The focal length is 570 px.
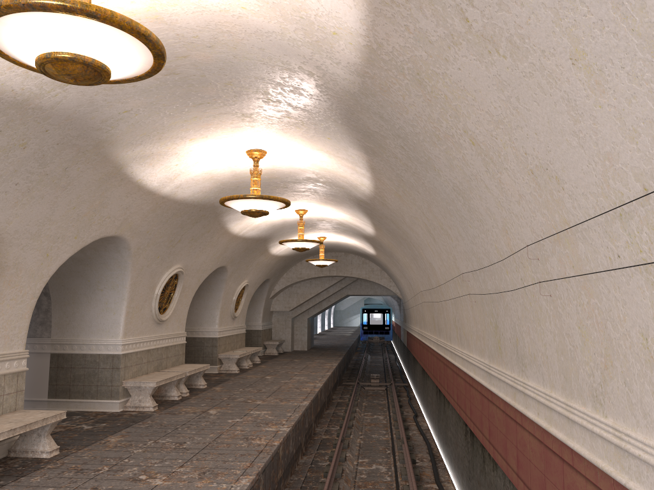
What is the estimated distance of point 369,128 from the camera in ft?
18.0

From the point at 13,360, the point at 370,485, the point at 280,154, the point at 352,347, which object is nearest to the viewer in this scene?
the point at 13,360

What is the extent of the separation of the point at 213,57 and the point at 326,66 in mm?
1143

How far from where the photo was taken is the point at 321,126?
6.37 metres

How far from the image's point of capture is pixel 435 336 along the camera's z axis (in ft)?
36.5

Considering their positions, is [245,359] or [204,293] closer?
[204,293]

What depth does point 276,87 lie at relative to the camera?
219 inches

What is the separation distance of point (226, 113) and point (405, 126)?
265 cm

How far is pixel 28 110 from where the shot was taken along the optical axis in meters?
5.17

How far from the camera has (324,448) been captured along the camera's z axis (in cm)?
1145

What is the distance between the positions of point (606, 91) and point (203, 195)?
8276mm

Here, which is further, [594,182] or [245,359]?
[245,359]

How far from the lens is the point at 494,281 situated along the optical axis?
194 inches

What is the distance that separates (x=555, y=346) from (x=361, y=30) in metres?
2.35

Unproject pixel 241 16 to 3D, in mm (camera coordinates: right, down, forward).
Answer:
(-641, -1705, 4229)

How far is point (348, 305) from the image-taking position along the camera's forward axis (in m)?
59.1

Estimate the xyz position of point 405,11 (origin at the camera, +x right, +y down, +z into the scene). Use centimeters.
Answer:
(42, -124, 301)

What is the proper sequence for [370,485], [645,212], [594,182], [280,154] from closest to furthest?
[645,212] → [594,182] → [280,154] → [370,485]

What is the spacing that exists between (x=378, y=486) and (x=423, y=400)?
666 centimetres

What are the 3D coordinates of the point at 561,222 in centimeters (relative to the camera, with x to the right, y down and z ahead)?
(121, -12, 292)

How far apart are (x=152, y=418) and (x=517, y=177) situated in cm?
772

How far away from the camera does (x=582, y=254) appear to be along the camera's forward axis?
2791 millimetres

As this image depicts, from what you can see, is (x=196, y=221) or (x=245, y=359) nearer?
(x=196, y=221)
